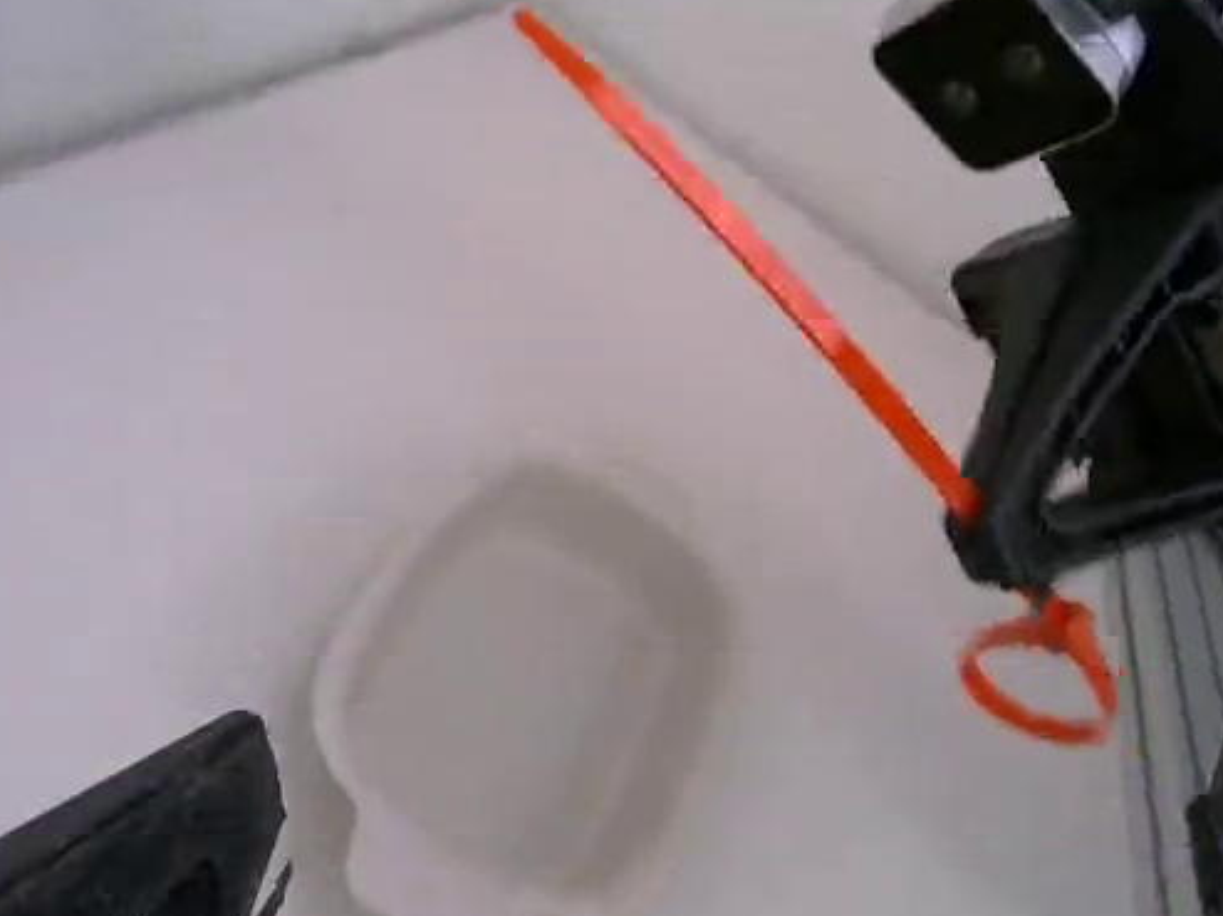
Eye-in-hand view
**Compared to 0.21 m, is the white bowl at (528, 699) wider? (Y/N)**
N

